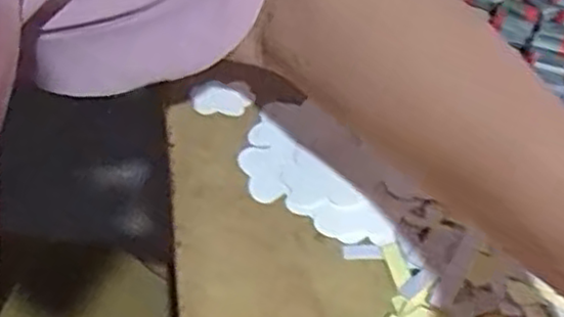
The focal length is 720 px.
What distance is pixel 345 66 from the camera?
31.3 centimetres

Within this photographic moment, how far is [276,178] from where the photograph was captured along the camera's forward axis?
43.6 cm

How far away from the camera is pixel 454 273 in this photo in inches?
15.17

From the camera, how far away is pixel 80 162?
1420 mm

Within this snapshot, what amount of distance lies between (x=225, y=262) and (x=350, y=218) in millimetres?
76

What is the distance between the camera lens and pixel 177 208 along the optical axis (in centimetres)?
41.4

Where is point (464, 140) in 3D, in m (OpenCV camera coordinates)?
(0.069, -0.007, 0.277)

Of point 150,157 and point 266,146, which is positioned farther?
point 150,157

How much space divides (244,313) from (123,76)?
0.14 m

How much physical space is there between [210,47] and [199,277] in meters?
0.13

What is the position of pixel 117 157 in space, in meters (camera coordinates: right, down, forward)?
(-0.330, -0.001, 1.425)

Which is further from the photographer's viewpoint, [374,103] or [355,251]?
[355,251]

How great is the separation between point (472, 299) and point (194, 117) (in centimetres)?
20.7

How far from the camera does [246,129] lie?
0.47 meters

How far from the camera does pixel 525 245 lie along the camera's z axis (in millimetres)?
266

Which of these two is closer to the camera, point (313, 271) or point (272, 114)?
point (313, 271)

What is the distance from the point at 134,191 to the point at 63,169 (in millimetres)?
149

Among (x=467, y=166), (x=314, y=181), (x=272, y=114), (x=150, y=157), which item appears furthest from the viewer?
(x=150, y=157)

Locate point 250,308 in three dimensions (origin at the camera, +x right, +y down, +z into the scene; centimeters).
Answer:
(-1.7, 7.8, 37.4)

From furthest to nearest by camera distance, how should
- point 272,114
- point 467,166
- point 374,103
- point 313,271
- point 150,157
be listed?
point 150,157, point 272,114, point 313,271, point 374,103, point 467,166

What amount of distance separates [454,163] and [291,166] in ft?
0.56

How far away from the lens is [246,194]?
426 mm

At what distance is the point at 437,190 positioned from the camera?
0.30 meters
